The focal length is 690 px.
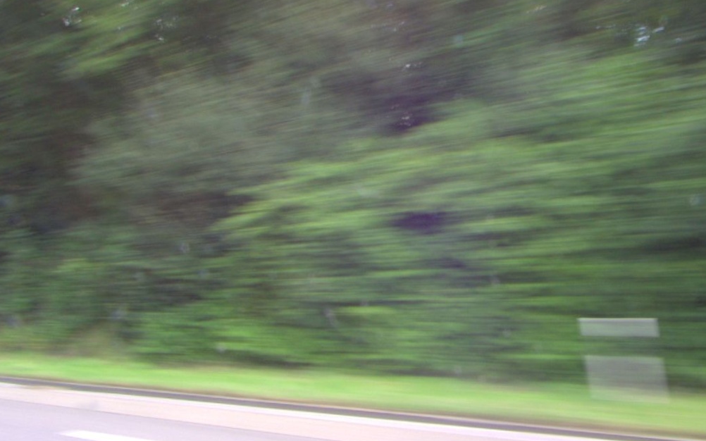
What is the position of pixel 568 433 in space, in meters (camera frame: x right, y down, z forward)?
(2.56, 2.43, 7.82)

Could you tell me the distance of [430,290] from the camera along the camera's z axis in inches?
505

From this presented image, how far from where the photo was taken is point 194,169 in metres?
17.3

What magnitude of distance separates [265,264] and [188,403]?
424cm

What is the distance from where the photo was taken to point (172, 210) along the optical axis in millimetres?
20267

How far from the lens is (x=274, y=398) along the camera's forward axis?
10998 millimetres

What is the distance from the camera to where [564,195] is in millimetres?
11530

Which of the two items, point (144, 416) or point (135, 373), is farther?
point (135, 373)

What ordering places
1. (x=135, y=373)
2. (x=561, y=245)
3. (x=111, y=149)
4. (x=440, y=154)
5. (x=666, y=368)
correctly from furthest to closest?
1. (x=111, y=149)
2. (x=440, y=154)
3. (x=135, y=373)
4. (x=561, y=245)
5. (x=666, y=368)

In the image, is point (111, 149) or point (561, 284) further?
point (111, 149)

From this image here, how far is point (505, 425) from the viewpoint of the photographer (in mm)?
8386

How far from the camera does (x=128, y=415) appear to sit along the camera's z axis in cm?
1009

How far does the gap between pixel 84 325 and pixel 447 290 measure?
41.0 feet

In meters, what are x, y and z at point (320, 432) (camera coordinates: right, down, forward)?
(-0.40, 2.48, 8.31)

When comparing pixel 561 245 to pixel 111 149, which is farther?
pixel 111 149

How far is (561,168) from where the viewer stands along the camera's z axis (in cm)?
1142

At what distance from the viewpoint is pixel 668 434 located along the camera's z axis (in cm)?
723

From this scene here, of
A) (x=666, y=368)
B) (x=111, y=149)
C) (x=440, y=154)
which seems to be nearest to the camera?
(x=666, y=368)

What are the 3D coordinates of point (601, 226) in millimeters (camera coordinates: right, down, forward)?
(4063, 77, 11014)

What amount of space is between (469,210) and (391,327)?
2556mm

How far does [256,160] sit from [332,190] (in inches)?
74.9

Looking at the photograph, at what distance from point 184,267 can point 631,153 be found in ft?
33.8

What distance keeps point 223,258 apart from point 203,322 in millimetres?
1553
